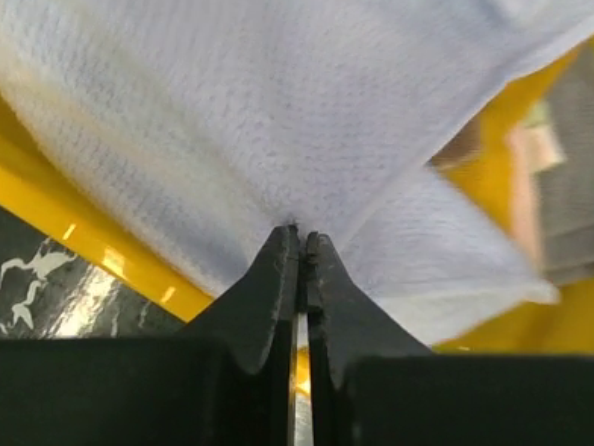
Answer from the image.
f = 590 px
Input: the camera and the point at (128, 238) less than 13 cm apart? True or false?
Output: False.
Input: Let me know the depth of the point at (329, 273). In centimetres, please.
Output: 11.2 cm.
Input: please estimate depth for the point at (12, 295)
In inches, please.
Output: 11.1 in.
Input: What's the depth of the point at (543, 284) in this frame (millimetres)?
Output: 249 mm.
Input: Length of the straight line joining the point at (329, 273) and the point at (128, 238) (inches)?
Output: 5.4 in.
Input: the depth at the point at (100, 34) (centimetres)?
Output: 18.9 cm.
